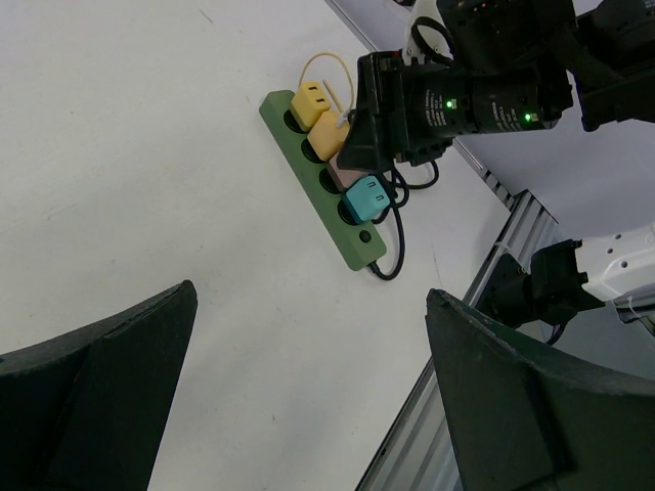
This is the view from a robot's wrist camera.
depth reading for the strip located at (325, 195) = 19 inches
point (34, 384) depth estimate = 3 inches
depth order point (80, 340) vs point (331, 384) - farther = Point (331, 384)
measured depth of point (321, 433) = 16 inches
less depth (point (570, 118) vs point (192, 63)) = Point (192, 63)
